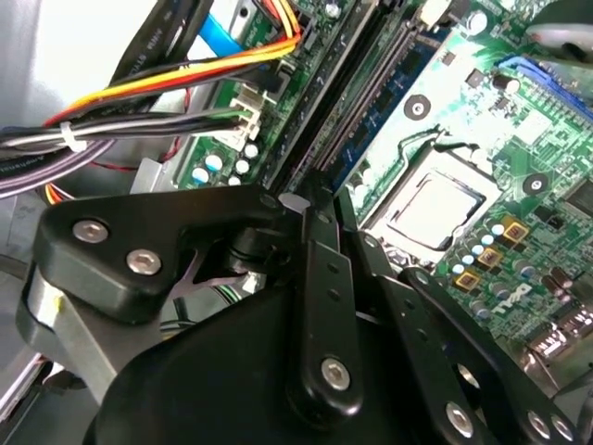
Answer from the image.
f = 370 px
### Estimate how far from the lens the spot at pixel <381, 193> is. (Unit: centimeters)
Roughly 18.3 cm.

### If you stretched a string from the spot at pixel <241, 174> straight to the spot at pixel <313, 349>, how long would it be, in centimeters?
11.5 cm

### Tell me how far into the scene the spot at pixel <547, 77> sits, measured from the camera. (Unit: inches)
Looks like 5.6 in.

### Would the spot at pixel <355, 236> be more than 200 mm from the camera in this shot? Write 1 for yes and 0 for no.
0

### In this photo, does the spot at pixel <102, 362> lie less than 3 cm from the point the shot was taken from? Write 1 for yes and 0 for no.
0

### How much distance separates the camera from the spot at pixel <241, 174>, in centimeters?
It's 17.1 cm away.

